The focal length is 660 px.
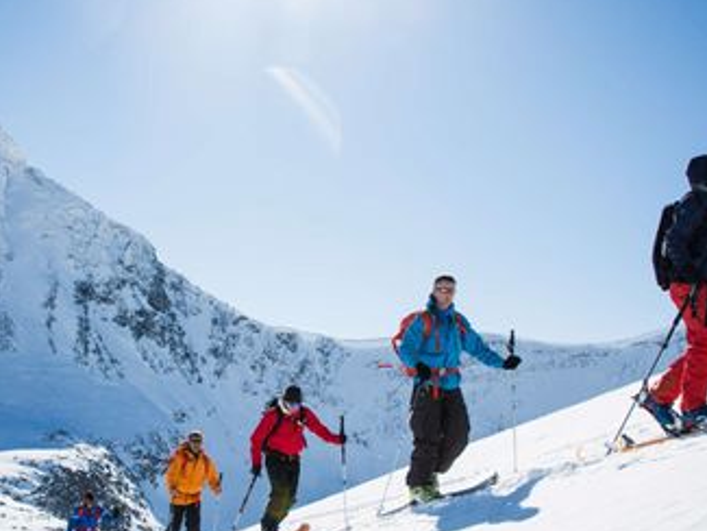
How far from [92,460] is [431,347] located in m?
52.9

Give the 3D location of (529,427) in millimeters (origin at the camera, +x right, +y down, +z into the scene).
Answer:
(4251, 3953, 16734)

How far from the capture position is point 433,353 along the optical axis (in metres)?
7.50

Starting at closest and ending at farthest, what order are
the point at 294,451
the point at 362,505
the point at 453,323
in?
the point at 453,323 → the point at 294,451 → the point at 362,505

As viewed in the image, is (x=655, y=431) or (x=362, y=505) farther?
(x=362, y=505)

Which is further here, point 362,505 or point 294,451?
point 362,505

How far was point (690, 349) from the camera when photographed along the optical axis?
657 centimetres

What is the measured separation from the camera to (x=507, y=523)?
5196mm

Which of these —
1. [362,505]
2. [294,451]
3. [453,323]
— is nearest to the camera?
[453,323]

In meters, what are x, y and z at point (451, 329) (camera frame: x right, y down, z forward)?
(1.08, 0.72, 7.60)

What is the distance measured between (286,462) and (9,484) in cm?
3578

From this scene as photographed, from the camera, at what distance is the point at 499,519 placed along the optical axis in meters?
5.41

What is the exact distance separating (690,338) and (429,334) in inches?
98.6

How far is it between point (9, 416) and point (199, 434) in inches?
2688

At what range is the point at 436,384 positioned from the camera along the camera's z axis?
7469 mm

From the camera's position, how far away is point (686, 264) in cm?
656

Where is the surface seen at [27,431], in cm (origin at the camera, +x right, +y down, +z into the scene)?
(-3317, 1691, 6527)

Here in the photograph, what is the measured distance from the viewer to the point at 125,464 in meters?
78.2

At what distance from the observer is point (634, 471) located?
5.34 m

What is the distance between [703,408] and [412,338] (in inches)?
112

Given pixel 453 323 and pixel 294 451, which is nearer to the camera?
pixel 453 323

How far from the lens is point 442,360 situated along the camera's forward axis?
24.6ft

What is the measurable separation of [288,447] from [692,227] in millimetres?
5506
